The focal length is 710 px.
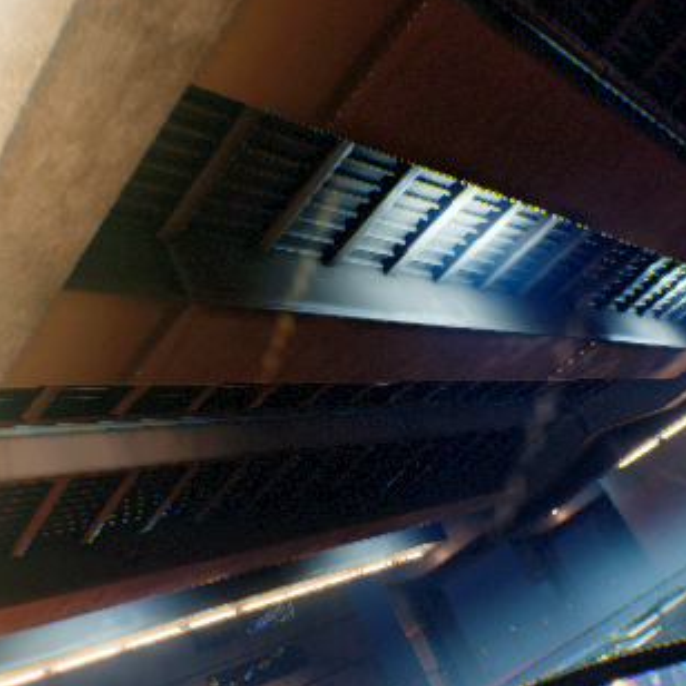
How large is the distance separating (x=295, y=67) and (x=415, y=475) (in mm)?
23656

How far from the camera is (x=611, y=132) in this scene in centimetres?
1159

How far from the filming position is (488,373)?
18.9 meters

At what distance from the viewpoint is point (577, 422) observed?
108 feet

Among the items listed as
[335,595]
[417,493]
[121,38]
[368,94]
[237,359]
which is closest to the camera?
[121,38]

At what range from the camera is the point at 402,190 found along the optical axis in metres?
12.6

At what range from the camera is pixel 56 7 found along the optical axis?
15.7 feet

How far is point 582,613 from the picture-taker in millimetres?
48199

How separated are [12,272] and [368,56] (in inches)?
176

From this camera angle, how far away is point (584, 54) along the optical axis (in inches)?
412

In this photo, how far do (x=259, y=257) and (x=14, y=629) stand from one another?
42.8 feet

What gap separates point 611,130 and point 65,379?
9500mm

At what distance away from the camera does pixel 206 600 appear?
2704 cm

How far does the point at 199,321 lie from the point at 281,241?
2.69 m

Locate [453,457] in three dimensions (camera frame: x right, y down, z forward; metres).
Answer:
(4.88, 4.91, 30.40)

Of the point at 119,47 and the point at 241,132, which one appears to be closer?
the point at 119,47

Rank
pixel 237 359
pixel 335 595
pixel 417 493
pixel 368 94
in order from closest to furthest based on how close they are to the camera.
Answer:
1. pixel 368 94
2. pixel 237 359
3. pixel 417 493
4. pixel 335 595

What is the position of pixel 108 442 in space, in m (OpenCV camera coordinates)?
(-5.58, 2.38, 17.88)

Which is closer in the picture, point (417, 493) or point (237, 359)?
point (237, 359)

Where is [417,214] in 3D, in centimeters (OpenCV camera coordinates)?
(153, -254, 1395)

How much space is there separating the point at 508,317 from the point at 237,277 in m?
8.31

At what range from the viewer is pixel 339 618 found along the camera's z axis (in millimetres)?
50819

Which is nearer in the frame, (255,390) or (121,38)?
(121,38)
